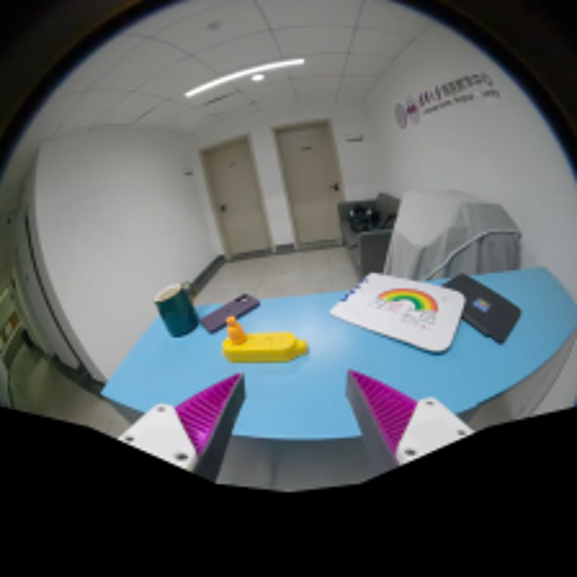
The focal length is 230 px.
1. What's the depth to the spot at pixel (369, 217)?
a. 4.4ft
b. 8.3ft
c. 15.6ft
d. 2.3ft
b. 8.3ft
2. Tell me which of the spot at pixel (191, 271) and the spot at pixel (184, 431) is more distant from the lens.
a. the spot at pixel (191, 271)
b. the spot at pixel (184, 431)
a. the spot at pixel (191, 271)
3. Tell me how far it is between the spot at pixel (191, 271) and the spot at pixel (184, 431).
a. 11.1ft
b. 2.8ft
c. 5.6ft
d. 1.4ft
a. 11.1ft
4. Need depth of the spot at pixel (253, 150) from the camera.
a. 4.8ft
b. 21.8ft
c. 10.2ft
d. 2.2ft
c. 10.2ft
